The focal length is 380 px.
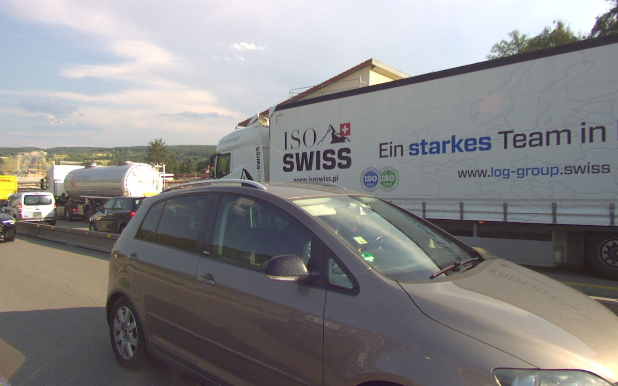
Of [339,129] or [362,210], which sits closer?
[362,210]

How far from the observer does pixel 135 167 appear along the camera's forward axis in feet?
61.6

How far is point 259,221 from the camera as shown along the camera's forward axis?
3.23 meters

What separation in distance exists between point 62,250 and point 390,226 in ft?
35.5

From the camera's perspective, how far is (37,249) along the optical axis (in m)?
10.8

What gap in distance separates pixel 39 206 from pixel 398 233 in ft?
68.8

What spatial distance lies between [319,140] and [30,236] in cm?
1191

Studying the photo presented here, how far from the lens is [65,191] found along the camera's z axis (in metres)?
23.6

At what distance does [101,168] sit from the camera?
70.8 feet

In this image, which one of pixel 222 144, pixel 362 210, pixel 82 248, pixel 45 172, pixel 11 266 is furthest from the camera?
pixel 45 172

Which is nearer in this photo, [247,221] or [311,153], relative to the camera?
[247,221]

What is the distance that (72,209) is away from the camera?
22575 millimetres

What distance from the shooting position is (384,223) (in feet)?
10.7

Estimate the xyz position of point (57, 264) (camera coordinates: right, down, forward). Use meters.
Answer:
(-5.64, 1.54, 8.24)

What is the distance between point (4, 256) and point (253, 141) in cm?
724

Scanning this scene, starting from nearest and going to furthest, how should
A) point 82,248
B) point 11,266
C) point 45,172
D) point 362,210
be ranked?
point 362,210 < point 11,266 < point 82,248 < point 45,172

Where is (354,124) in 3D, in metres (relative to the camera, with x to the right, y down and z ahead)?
(1.12, -1.65, 9.42)

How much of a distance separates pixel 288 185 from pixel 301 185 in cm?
13

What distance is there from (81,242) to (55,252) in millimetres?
847

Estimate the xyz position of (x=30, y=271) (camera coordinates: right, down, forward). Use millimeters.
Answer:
(-5650, 1548, 7456)

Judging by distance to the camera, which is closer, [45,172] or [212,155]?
[212,155]

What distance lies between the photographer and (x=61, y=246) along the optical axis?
1132 cm

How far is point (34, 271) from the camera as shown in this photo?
297 inches
